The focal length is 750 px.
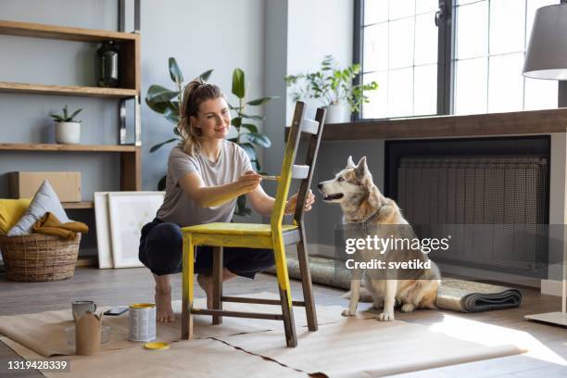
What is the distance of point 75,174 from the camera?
4.79m

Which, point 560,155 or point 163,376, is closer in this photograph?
point 163,376

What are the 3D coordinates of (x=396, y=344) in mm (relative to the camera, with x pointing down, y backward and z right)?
(553, -2682, 404)

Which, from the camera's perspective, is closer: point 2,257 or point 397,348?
point 397,348

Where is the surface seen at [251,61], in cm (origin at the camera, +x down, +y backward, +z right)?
(-96, -568, -24)

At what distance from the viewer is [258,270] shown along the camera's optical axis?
308 cm

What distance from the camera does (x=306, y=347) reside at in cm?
260

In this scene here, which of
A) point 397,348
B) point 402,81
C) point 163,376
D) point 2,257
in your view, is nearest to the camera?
point 163,376

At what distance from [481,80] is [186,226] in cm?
246

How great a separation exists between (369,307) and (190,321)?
106 cm

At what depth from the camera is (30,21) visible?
4.80 meters

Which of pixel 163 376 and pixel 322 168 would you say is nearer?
pixel 163 376

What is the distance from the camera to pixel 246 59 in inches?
223

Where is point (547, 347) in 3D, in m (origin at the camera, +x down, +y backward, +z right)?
(0.57, -2.69, 0.94)

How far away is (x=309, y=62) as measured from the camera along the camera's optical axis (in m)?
5.53

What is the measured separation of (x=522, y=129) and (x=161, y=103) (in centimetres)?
236

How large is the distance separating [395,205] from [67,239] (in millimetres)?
2016

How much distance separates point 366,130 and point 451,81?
63 cm

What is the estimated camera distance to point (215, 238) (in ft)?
8.61

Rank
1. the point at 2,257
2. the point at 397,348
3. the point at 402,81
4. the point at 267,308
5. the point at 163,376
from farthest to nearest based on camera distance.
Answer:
the point at 402,81
the point at 2,257
the point at 267,308
the point at 397,348
the point at 163,376

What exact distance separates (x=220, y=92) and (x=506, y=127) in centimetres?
171

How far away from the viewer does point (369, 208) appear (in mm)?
3246

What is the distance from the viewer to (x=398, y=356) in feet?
8.21
